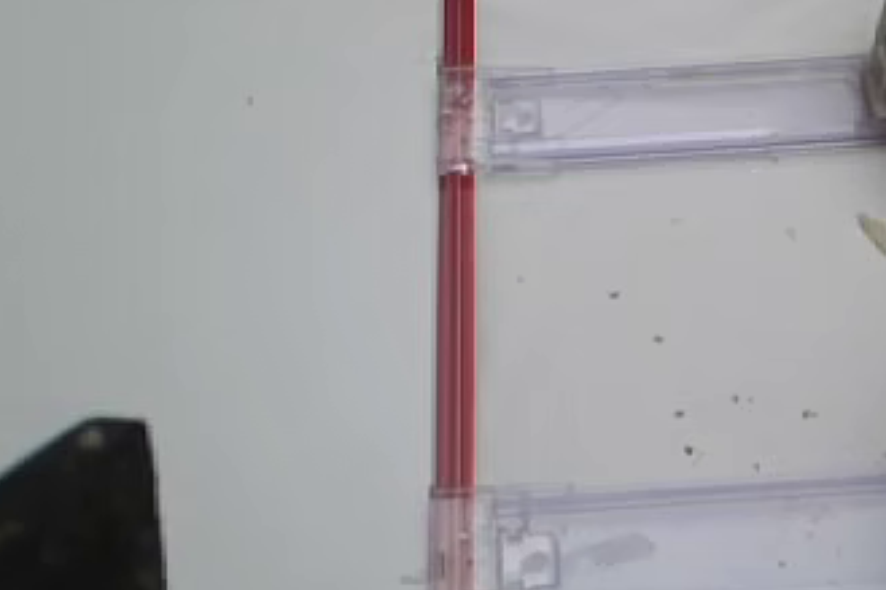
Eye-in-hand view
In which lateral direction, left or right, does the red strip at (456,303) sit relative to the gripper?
Left
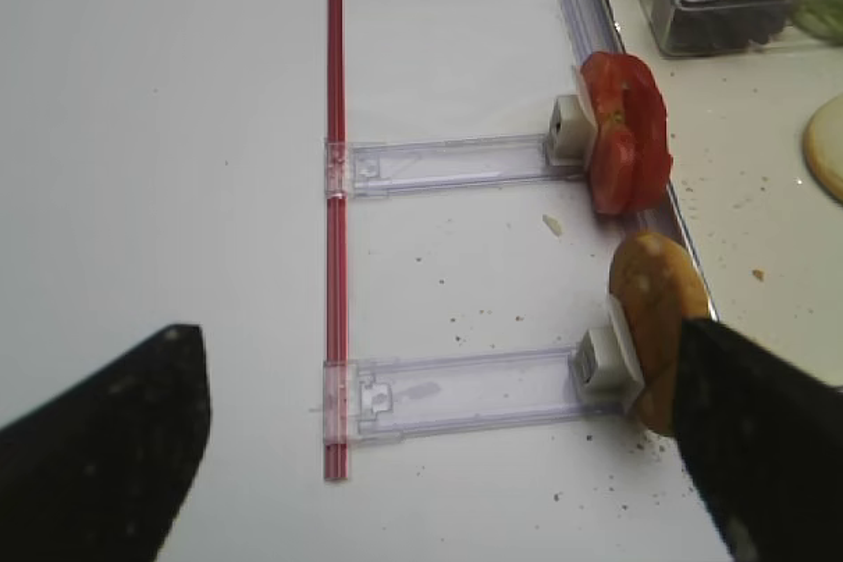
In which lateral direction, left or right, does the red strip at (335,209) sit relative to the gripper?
Left
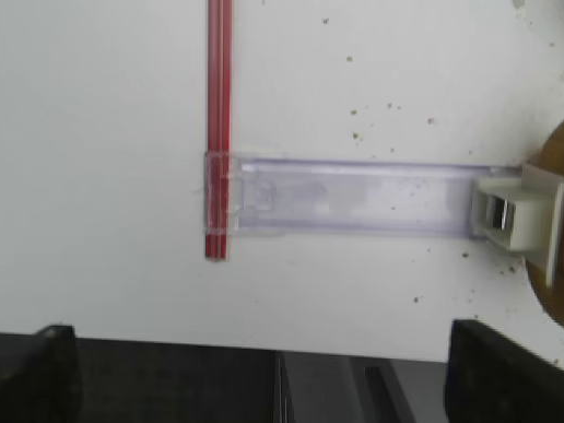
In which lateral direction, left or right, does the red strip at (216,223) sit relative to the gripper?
Left
